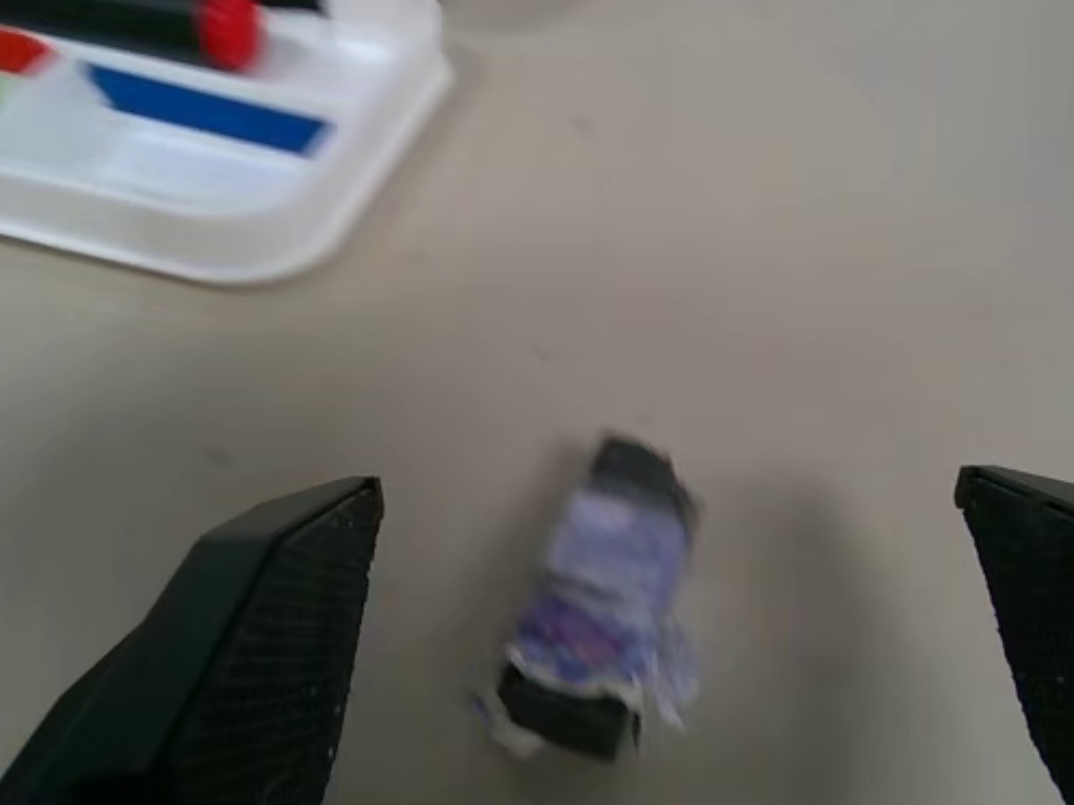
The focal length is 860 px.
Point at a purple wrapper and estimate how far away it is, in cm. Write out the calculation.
Pixel: (598, 626)
Edges: (563, 749), (679, 479)
Span in the image = sqrt((679 - 563)^2 + (749 - 479)^2) = 294 px
Actual span ≈ 4.1 cm
Distance from the camera = focal length * actual span / span in the image = 860 * 4.1 / 294 = 12.0 cm
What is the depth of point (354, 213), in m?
0.177
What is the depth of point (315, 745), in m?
0.078
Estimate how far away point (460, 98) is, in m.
0.201
